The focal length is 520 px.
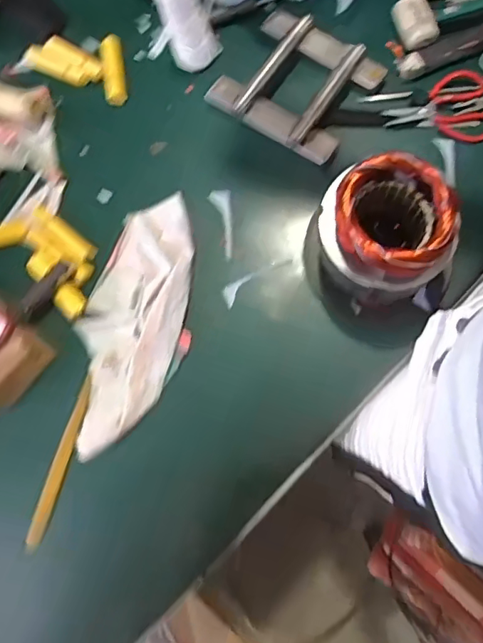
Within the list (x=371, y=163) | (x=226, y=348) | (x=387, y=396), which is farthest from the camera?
(x=226, y=348)

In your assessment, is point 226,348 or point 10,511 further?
point 226,348

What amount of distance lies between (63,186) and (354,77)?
429 millimetres

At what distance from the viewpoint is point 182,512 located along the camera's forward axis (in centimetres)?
74.8

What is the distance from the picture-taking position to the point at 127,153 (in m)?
0.720

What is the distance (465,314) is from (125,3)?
2.297 feet

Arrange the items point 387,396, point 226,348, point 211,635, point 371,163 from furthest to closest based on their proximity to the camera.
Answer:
1. point 211,635
2. point 226,348
3. point 387,396
4. point 371,163

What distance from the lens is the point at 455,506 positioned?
42.3 cm

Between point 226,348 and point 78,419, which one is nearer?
point 78,419

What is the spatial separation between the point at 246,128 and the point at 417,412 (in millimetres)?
435

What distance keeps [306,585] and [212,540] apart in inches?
22.78

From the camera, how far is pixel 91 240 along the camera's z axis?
0.728 m

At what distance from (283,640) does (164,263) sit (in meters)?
0.876

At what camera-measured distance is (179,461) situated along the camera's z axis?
2.530 feet

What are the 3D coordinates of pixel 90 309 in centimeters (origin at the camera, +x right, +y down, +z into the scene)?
(-18.1, -2.6, 69.8)

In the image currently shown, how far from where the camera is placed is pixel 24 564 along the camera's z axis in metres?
0.682

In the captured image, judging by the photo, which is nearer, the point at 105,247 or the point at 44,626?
the point at 44,626

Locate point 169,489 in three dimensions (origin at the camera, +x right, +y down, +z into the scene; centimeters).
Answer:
(-8.2, 20.8, 75.8)

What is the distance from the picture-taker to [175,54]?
698 millimetres

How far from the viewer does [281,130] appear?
2.230 feet

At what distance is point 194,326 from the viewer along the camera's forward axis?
2.615 ft

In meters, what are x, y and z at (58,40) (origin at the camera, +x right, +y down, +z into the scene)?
(-0.255, -0.406, 0.732)

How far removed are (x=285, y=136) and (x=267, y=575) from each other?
0.928m
